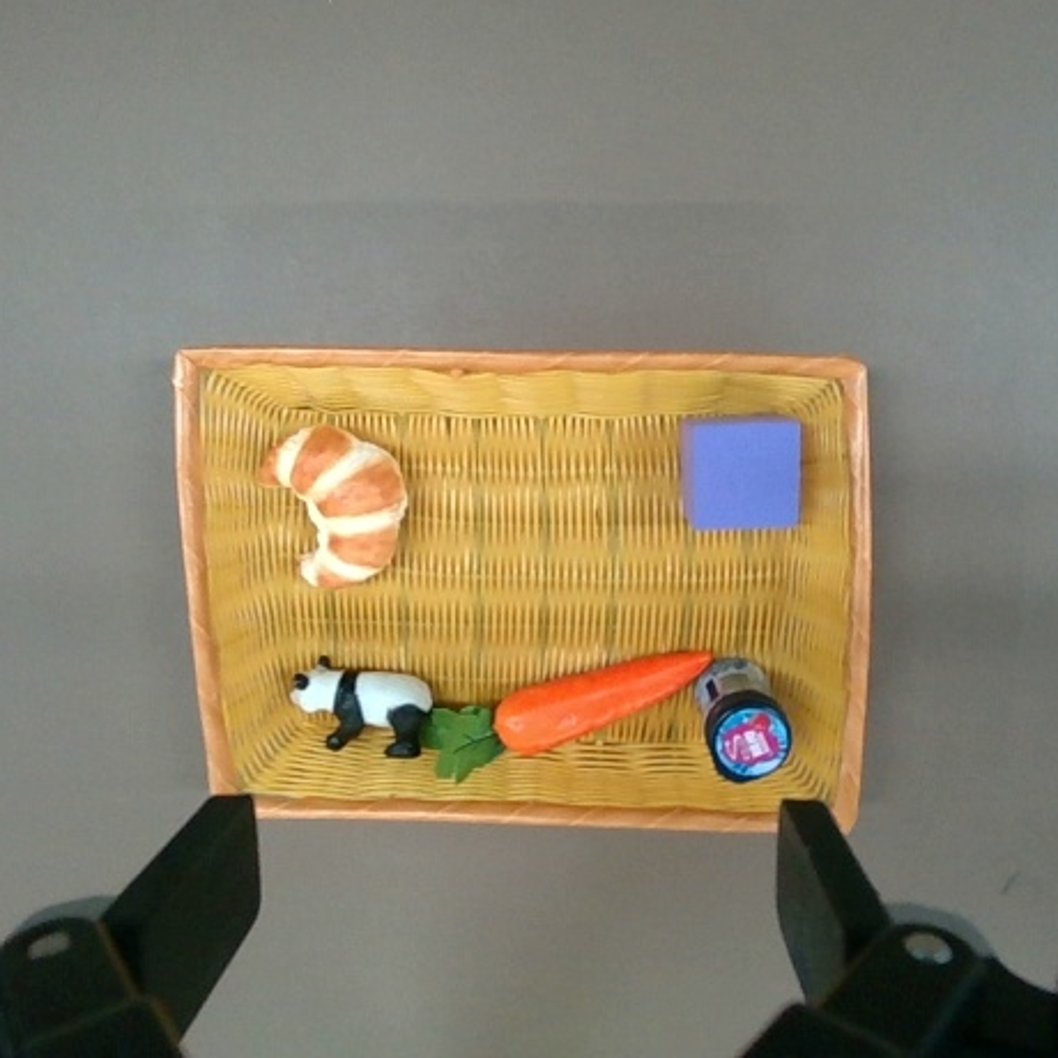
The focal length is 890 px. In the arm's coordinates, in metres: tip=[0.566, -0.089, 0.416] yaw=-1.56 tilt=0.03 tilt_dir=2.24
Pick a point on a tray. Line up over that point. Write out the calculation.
Tray: at (548, 562)
Going straight down, the gripper lands at: (573, 544)
Error right in the image ≈ -0.015 m
Error up in the image ≈ -0.012 m
Image right, in the arm's axes = (cos(yaw), sin(yaw)) = (cos(-1.56), sin(-1.56)) = (0.011, -1.000)
Image up, in the arm's axes = (-sin(yaw), cos(yaw)) = (1.000, 0.011)
Move = error right × image right + error up × image up = -0.015 × (0.011, -1.000) + (-0.012) × (1.000, 0.011) = (-0.012, 0.015) m
New position = tip + move = (0.566, -0.089) + (-0.012, 0.015) = (0.554, -0.074) m
Distance to move = √((-0.012)² + 0.015²) = 0.019 m
Lined up already (within 0.02 m)? 0.019 < 0.02, so yes
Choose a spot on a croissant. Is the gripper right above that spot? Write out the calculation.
Croissant: at (348, 484)
Going straight down, the gripper lands at: (573, 544)
Error right in the image ≈ -0.130 m
Error up in the image ≈ 0.044 m
Image right, in the arm's axes = (cos(yaw), sin(yaw)) = (cos(-1.56), sin(-1.56)) = (0.011, -1.000)
Image up, in the arm's axes = (-sin(yaw), cos(yaw)) = (1.000, 0.011)
Move = error right × image right + error up × image up = -0.130 × (0.011, -1.000) + 0.044 × (1.000, 0.011) = (0.043, 0.130) m
New position = tip + move = (0.566, -0.089) + (0.043, 0.130) = (0.609, 0.041) m
Distance to move = √(0.043² + 0.130²) = 0.137 m
Lined up (within 0.02 m)? 0.137 ≥ 0.02, so no
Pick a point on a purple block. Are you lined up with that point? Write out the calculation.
Purple block: at (741, 461)
Going straight down, the gripper lands at: (573, 544)
Error right in the image ≈ 0.099 m
Error up in the image ≈ 0.055 m
Image right, in the arm's axes = (cos(yaw), sin(yaw)) = (cos(-1.56), sin(-1.56)) = (0.011, -1.000)
Image up, in the arm's axes = (-sin(yaw), cos(yaw)) = (1.000, 0.011)
Move = error right × image right + error up × image up = 0.099 × (0.011, -1.000) + 0.055 × (1.000, 0.011) = (0.056, -0.098) m
New position = tip + move = (0.566, -0.089) + (0.056, -0.098) = (0.622, -0.187) m
Distance to move = √(0.056² + (-0.098)²) = 0.113 m
Lined up (within 0.02 m)? 0.113 ≥ 0.02, so no
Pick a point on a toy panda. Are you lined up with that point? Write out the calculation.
Toy panda: at (378, 700)
Going straight down, the gripper lands at: (573, 544)
Error right in the image ≈ -0.123 m
Error up in the image ≈ -0.094 m
Image right, in the arm's axes = (cos(yaw), sin(yaw)) = (cos(-1.56), sin(-1.56)) = (0.011, -1.000)
Image up, in the arm's axes = (-sin(yaw), cos(yaw)) = (1.000, 0.011)
Move = error right × image right + error up × image up = -0.123 × (0.011, -1.000) + (-0.094) × (1.000, 0.011) = (-0.095, 0.122) m
New position = tip + move = (0.566, -0.089) + (-0.095, 0.122) = (0.471, 0.033) m
Distance to move = √((-0.095)² + 0.122²) = 0.155 m
Lined up (within 0.02 m)? 0.155 ≥ 0.02, so no
